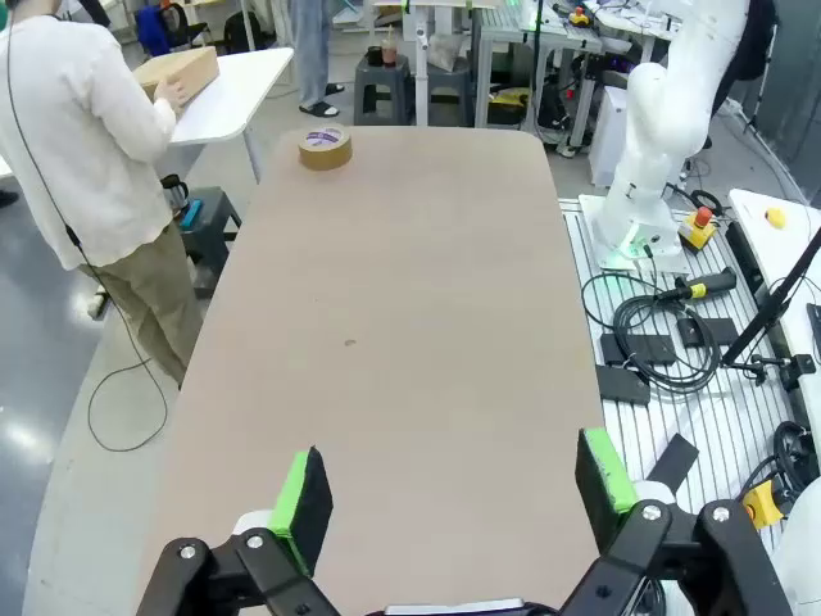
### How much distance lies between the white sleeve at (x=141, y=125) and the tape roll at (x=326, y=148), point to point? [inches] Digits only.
15.1

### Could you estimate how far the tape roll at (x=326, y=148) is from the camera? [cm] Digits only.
88.7

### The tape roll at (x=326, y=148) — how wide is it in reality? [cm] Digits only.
10.8

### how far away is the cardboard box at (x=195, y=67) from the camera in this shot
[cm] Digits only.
116.3

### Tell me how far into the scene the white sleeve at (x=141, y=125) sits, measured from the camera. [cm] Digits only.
75.8

